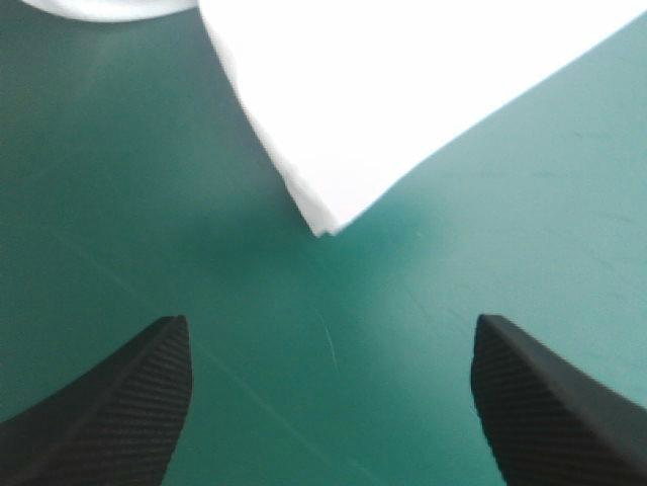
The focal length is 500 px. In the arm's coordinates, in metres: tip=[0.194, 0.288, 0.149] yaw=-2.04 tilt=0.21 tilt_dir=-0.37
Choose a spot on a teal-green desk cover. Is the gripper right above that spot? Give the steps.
Teal-green desk cover: at (147, 208)
Spot straight below the gripper: (329, 279)
Error right in the picture ≈ -0.066 m
Error up in the picture ≈ 0.026 m
Picture right, in the arm's axes = (cos(yaw), sin(yaw)) = (cos(-2.04), sin(-2.04)) = (-0.452, -0.892)
Picture up, in the arm's axes = (-sin(yaw), cos(yaw)) = (0.892, -0.452)
Move = error right · picture right + error up · picture up = -0.066 · (-0.452, -0.892) + 0.026 · (0.892, -0.452) = (0.053, 0.047) m
Target = tip + move = (0.194, 0.288) + (0.053, 0.047) = (0.247, 0.335) m
Distance to move = √(0.053² + 0.047²) = 0.071 m
Lined up (within 0.02 m)? 0.071 ≥ 0.02, so no
